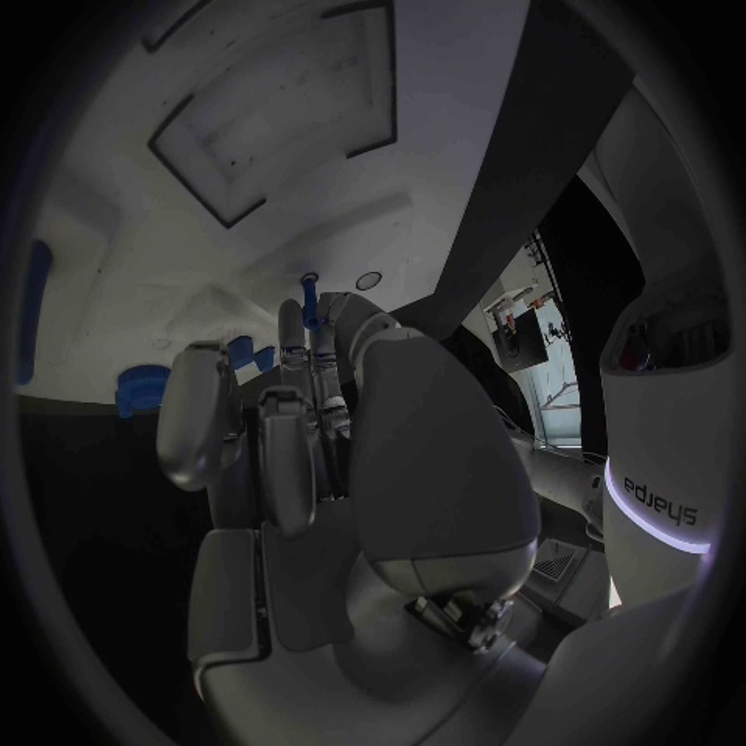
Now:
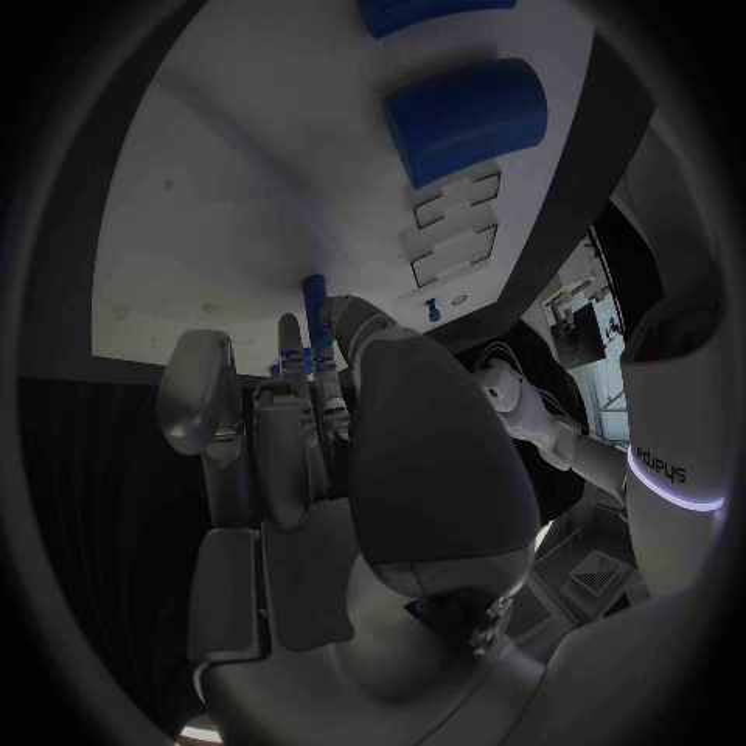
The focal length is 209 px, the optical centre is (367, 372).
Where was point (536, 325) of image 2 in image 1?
[478, 330]
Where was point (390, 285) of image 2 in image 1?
[209, 244]
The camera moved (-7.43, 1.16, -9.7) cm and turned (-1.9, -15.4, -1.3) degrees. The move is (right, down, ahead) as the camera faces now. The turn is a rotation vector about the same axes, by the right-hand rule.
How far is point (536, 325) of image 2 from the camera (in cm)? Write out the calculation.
Same point in image 1: (478, 330)
Lens distortion: too large to triangulate
Depth by eye ≈ 133.8 cm
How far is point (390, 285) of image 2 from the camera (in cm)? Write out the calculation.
Same point in image 1: (209, 244)
Lens distortion: too large to triangulate
Depth by eye ≈ 19.0 cm
